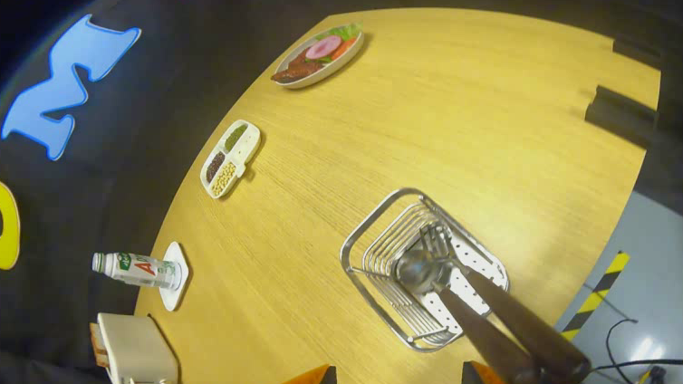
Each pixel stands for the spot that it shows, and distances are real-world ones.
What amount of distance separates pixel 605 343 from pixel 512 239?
0.821m

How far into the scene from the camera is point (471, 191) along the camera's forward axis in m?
0.259

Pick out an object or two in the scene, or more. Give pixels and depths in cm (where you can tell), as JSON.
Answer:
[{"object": "fork", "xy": [528, 325]}, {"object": "wooden table", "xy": [465, 126], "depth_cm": 30.1}, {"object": "wire cutlery holder", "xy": [379, 239]}]

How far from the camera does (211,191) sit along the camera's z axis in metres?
0.559

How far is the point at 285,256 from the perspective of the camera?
0.368 metres

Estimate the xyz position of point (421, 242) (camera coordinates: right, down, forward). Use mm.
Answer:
(68, 49, 244)

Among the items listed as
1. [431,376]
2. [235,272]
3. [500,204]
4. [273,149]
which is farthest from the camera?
[273,149]

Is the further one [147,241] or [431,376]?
[147,241]

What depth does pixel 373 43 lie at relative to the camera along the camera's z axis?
1.748ft

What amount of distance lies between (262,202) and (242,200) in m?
0.064

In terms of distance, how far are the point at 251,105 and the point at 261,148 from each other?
0.194 m

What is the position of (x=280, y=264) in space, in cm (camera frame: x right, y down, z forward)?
(-8.1, 10.2, 36.8)

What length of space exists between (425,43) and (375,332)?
19.73 inches

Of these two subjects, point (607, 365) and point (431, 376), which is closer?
point (431, 376)

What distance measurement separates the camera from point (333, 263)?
0.314 meters

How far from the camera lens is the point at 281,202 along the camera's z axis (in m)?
0.427

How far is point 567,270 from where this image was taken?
176 mm

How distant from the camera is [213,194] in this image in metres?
0.550
